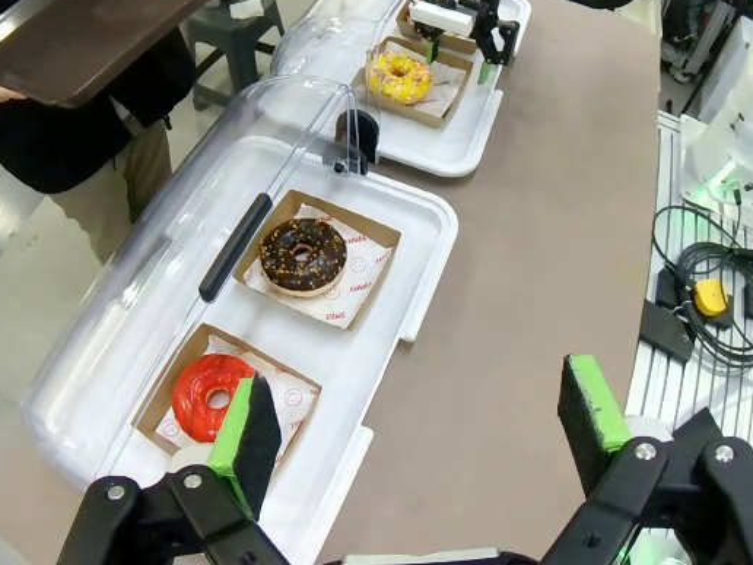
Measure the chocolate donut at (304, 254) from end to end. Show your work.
Physical span: about 9.3 cm
Edges: (260, 257), (346, 257)
Apparent span = 346 - 260 = 86 px
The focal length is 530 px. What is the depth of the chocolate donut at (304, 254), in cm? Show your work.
Distance from the camera = focal length * physical span / apparent span = 530 * 9.3 / 86 = 57.3 cm
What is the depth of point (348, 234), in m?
0.598
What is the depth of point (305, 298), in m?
0.551
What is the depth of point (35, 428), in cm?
44.0
